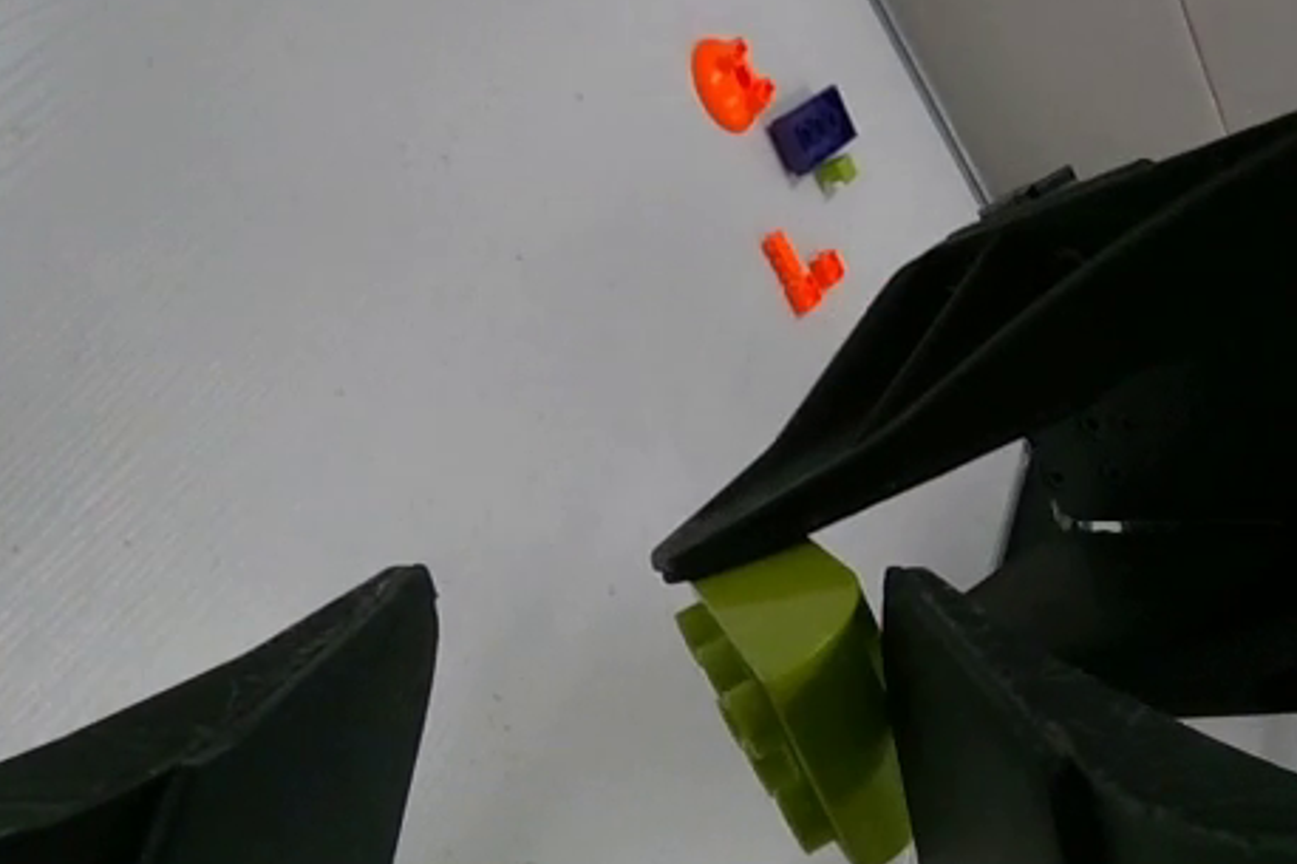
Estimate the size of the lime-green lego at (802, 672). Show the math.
Actual size ≈ 4.4 cm
Edges: (749, 565), (893, 854)
Size in the image = √((893 − 749)² + (854 − 565)²) = 323 px
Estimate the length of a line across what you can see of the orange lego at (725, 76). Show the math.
Actual size ≈ 4.6 cm
Edges: (701, 40), (754, 120)
Size in the image = √((754 − 701)² + (120 − 40)²) = 96 px
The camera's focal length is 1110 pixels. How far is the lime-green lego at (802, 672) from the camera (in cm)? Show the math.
Distance from the camera = focal length × actual size ÷ size in the image = 1110 × 4.4 ÷ 323 = 15.1 cm
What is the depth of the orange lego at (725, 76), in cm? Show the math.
Distance from the camera = focal length × actual size ÷ size in the image = 1110 × 4.6 ÷ 96 = 53.2 cm
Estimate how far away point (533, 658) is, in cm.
38.9
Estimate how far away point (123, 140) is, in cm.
30.6
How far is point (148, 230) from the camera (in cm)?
30.7
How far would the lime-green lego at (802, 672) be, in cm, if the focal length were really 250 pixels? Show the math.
Distance from the camera = focal length × actual size ÷ size in the image = 250 × 4.4 ÷ 323 = 3.4 cm
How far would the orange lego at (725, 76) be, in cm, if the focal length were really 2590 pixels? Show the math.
Distance from the camera = focal length × actual size ÷ size in the image = 2590 × 4.6 ÷ 96 = 124.1 cm
